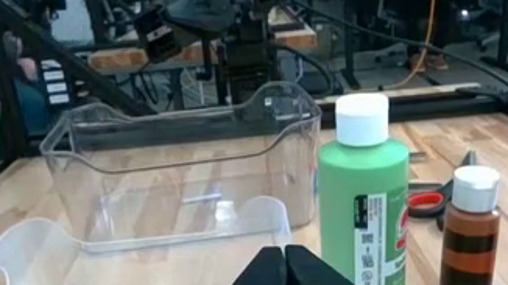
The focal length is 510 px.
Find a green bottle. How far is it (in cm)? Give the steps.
Pixel: (365, 159)
Endpoints: (320, 204), (405, 204)
Size in the image = 405 - 320 = 85 px
True size: about 4.4 cm
Depth = focal length * true size / size in the image = 510 * 4.4 / 85 = 26.4 cm
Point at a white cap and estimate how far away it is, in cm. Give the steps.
Pixel: (362, 108)
Endpoints: (335, 119), (387, 119)
Size in the image = 387 - 335 = 52 px
True size: about 2.6 cm
Depth = focal length * true size / size in the image = 510 * 2.6 / 52 = 25.5 cm
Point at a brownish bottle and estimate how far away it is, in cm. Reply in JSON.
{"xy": [472, 214], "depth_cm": 31.8}
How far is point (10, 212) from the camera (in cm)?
58.2
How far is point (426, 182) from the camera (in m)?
0.55
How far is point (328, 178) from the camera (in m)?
0.27
